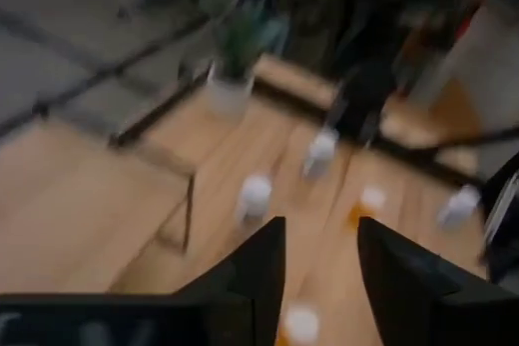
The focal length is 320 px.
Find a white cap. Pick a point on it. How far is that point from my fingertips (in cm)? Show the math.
Where the fingertips would meet: pixel (326, 234), depth ≈ 11.0 cm
White cap: pixel (372, 196), depth ≈ 64.3 cm
Ahead = object depth - fingertip depth = 64.3 - 11.0 = 53.3 cm
Right of the fingertips ≈ 14.2 cm
Down from the fingertips ≈ 1.7 cm
Straight-line distance = √(ahead² + right² + down²) = √(53.3² + 14.2² + 1.7²) = 55.2 cm
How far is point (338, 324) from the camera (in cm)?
48.2
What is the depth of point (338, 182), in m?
0.682
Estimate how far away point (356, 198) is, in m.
0.666
